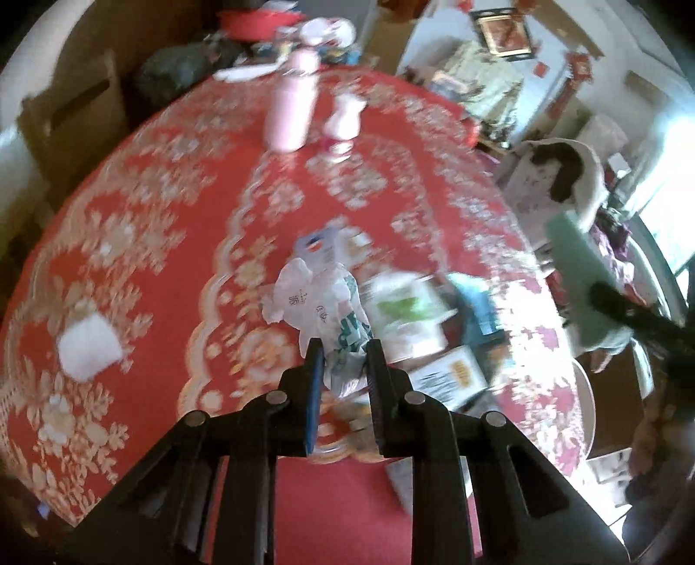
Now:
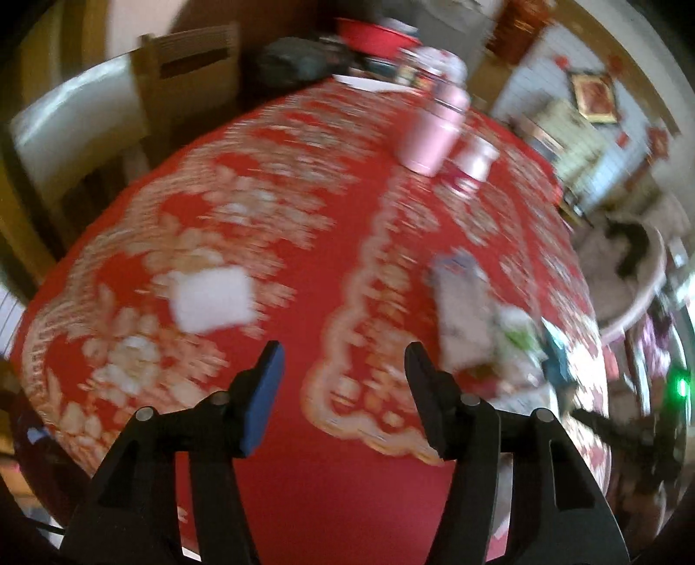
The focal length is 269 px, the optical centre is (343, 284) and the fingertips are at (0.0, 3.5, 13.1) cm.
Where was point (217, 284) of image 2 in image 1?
[81, 335]
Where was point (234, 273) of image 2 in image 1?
[94, 319]
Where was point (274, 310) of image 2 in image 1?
[139, 341]
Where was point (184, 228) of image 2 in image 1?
[68, 285]
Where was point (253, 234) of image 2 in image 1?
[117, 272]
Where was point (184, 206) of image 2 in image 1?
[66, 263]
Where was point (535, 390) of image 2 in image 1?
[435, 362]
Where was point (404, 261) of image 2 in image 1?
[263, 253]
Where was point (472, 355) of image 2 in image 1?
[333, 338]
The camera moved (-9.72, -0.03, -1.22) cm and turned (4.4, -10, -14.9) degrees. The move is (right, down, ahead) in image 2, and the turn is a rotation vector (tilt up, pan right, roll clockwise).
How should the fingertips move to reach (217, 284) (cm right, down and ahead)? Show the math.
In image 1: (81, 335)
Lens distortion: too large to triangulate
Depth by eye ~ 22.0 cm
Right of the camera ~ -11.2 cm
Down from the camera ~ 0.1 cm
From the fingertips = (right, down, depth) - fingertips = (-11.2, 0.1, 22.0) - (0.0, 3.5, 13.1) = (-11.2, -3.4, 8.9) cm
Between the fingers? no
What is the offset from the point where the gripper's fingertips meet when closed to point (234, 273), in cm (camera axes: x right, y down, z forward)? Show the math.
In image 1: (94, 319)
Lens distortion: too large to triangulate
Depth by eye ~ 23.1 cm
Right of the camera ~ -9.9 cm
Down from the camera ~ -1.0 cm
From the fingertips = (right, down, depth) - fingertips = (-9.9, -1.0, 23.1) - (0.0, 3.5, 13.1) = (-9.9, -4.5, 10.0) cm
Between the fingers? no
